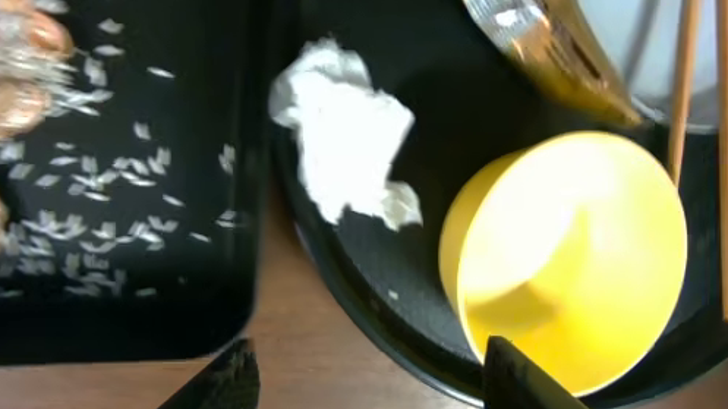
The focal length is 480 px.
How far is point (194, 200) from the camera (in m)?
0.206
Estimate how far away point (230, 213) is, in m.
0.211
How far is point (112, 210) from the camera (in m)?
0.197
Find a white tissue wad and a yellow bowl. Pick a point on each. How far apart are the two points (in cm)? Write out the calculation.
White tissue wad: at (346, 137), depth ≈ 18.3 cm
Yellow bowl: at (564, 267), depth ≈ 26.1 cm
Gap across the image ≈ 13.1 cm
Depth gap = 26.1 - 18.3 = 7.8 cm
Straight-line distance = √(gap across the image² + depth gap²) = √(13.1² + 7.8²) = 15.2 cm
